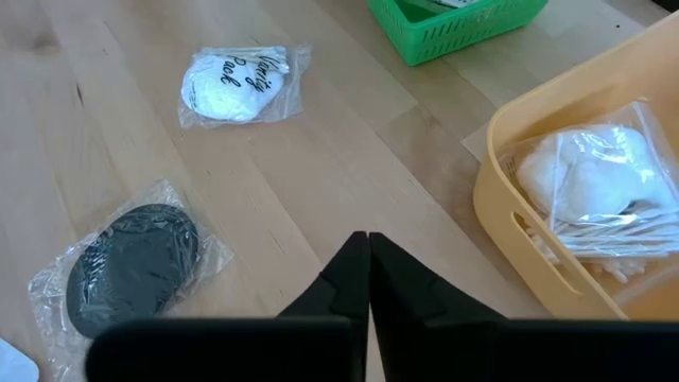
1. Could you tell me how far apart pixel (653, 40) and pixel (502, 36) really are?
1: 116 millimeters
2: 66 millimeters
1
2. Find the distance between pixel (102, 268) and pixel (629, 25).
1: 710 millimeters
2: 474 millimeters
2
3. What's the z-distance of pixel (653, 40) from the camera?
1: 59 millimeters
2: 31 millimeters
3: 215 millimeters
4: 113 millimeters
3
4. Work out which of pixel (102, 268) and pixel (211, 64) is closer to the camera.
1: pixel (211, 64)
2: pixel (102, 268)
2
5. Pixel (207, 151) — depth?
1: 282 millimeters
2: 619 millimeters
3: 129 millimeters
4: 59 millimeters
1
